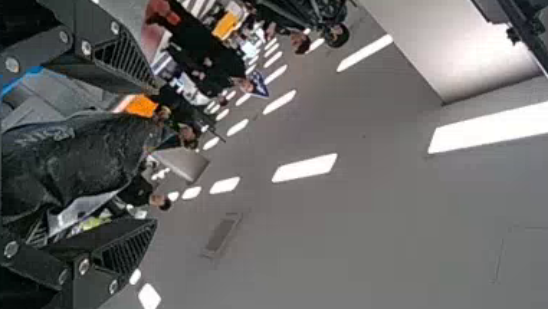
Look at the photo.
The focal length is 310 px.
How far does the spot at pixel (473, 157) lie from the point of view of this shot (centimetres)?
211.1 centimetres
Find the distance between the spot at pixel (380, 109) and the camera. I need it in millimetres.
3463 millimetres
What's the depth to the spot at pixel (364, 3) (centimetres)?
235.4 centimetres
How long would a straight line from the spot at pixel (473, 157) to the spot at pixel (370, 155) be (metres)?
1.003 metres
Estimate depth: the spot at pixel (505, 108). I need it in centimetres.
221.0 centimetres
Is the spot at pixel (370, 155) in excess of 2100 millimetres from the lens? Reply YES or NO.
YES
